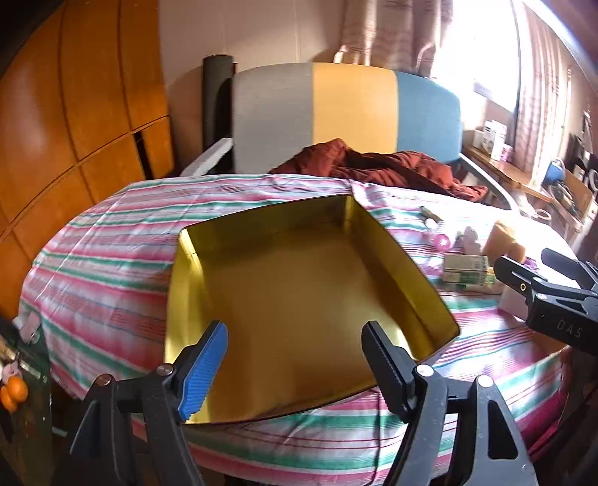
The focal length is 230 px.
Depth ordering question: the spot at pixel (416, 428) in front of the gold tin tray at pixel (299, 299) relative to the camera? yes
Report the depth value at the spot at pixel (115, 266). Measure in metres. 0.336
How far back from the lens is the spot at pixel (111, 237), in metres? 0.404
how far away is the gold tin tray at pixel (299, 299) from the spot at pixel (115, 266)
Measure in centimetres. 34.7
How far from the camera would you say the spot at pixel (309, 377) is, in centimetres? 20.9
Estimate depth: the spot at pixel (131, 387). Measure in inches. 2.3
